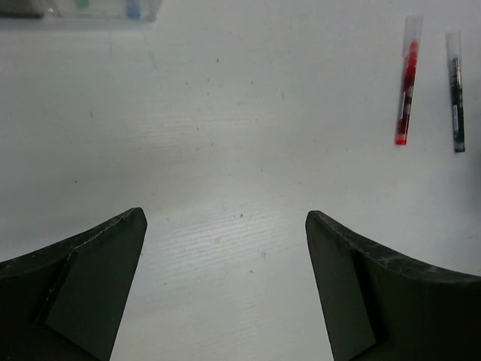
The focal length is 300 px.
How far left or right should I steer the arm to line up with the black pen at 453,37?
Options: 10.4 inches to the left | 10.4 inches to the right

10.4 inches to the right

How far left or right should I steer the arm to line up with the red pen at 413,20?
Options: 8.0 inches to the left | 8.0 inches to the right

8.0 inches to the right

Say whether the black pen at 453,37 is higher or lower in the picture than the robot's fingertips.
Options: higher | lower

higher

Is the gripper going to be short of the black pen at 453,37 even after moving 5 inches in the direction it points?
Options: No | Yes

Yes

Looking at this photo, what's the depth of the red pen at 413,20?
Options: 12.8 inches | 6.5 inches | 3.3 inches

12.8 inches

